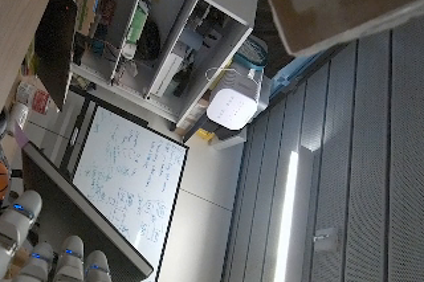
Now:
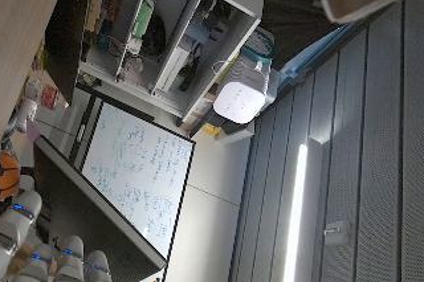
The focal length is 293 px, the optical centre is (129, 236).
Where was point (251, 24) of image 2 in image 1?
[243, 33]
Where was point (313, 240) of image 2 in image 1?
[303, 246]
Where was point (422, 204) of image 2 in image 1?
[407, 213]
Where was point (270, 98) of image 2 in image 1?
[262, 105]
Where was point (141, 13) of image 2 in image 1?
[135, 19]
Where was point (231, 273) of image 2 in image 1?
[223, 277]
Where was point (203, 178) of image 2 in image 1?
[196, 182]
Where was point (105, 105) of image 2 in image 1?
[99, 109]
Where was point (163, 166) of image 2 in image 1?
[156, 170]
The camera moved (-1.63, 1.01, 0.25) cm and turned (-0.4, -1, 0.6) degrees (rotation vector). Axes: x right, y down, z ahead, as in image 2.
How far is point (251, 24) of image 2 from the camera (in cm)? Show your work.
Match in image 1: (243, 33)
Lens distortion: small, but non-square pixels can throw off triangulation
Estimated depth ≈ 161.4 cm
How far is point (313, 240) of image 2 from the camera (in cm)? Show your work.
Match in image 1: (303, 246)
Lens distortion: small
Without the rotation = (303, 246) rotated by (0.4, 1, -0.6) degrees = (310, 242)
Parallax in x = 310 − 313 = -3 px, too small to triangulate
Estimated depth ≈ 176.1 cm
